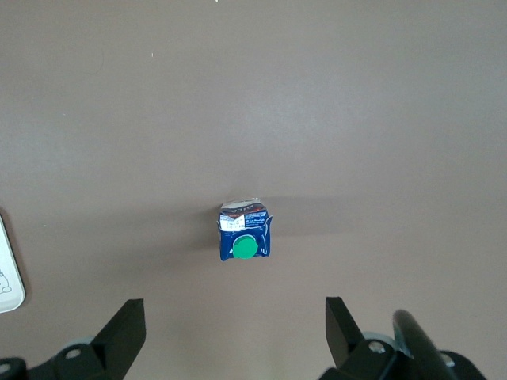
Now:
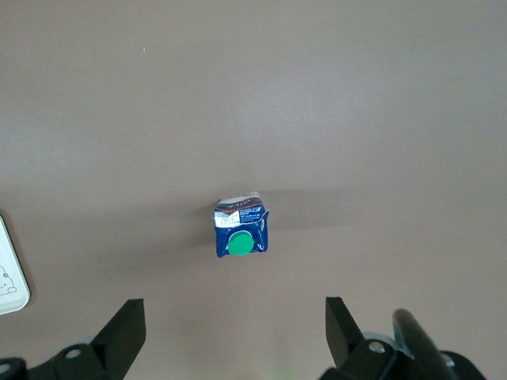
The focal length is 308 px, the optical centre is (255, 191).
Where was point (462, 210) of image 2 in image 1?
[455, 221]
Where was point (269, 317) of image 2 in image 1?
[266, 322]
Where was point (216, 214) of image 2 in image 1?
[222, 217]
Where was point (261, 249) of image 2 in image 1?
[264, 254]
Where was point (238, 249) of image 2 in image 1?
[241, 253]
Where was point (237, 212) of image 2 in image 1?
[242, 216]
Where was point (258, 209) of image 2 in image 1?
[263, 214]
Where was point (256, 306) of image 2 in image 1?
[253, 311]
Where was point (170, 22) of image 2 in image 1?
[179, 29]
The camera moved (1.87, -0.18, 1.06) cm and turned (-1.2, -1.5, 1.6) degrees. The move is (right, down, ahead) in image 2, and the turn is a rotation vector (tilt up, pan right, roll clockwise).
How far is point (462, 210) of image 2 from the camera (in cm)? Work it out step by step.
Match in image 1: (455, 221)
Lens distortion: small
Corrected for the turn = (455, 221) rotated by (1.2, 1.5, -1.6) degrees = (467, 209)
Disparity in x = 467 - 462 = 5 px, too small to triangulate
Estimated depth: about 60.9 cm
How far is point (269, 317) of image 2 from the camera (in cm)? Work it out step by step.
Match in image 1: (266, 322)
Lens distortion: small
Corrected for the turn = (266, 322) rotated by (1.2, 1.5, -1.6) degrees = (277, 314)
Disparity in x = 277 - 269 = 8 px, too small to triangulate
Estimated depth: about 64.2 cm
